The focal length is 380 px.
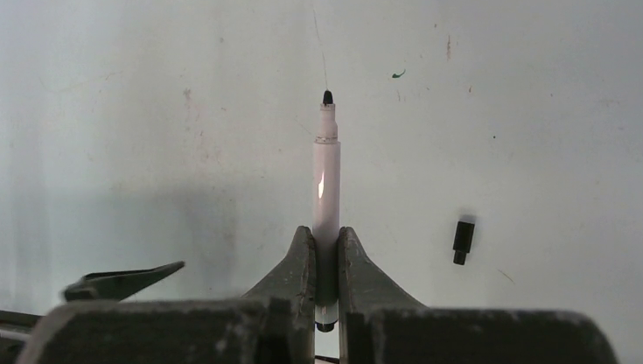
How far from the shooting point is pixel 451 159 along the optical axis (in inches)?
12.05

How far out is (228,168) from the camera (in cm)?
39.6

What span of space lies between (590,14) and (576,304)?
0.214m

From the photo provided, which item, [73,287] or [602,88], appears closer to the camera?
[73,287]

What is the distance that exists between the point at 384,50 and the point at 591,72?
161 millimetres

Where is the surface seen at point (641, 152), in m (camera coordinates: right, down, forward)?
(0.224, -0.020, 0.255)

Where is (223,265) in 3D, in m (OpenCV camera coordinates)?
(-0.101, 0.087, 0.390)

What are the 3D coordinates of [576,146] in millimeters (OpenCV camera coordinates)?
(188, -26, 271)

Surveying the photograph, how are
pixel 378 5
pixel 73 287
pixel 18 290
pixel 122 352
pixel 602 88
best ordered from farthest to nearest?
pixel 18 290
pixel 378 5
pixel 602 88
pixel 73 287
pixel 122 352

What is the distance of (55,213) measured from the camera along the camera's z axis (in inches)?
19.84

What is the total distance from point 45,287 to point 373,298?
58.1 centimetres

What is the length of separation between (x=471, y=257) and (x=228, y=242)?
23.5cm

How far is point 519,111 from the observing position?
0.289 m

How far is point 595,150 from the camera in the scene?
26.6 centimetres

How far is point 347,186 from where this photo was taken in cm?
34.1

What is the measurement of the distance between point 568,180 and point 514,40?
117 mm

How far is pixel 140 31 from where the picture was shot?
0.464 m

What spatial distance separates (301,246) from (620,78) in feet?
0.923

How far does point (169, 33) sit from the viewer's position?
44.4cm

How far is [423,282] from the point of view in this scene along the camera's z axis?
308 mm

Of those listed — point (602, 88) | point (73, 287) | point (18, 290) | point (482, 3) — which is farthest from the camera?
point (18, 290)

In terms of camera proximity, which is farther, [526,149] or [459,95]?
[459,95]

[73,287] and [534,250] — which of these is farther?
[534,250]
